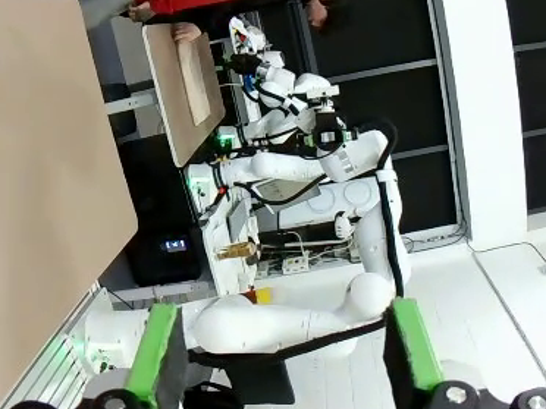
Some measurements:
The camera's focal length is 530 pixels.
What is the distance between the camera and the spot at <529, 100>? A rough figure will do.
4.5 m
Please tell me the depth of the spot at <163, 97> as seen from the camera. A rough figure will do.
2.0 m
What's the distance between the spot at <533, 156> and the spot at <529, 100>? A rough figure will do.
0.5 m
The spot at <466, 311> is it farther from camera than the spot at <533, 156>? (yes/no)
no
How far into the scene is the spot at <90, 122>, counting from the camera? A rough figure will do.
1.1 m
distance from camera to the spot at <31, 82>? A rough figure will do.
0.9 m
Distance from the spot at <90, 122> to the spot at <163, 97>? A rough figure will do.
0.9 m
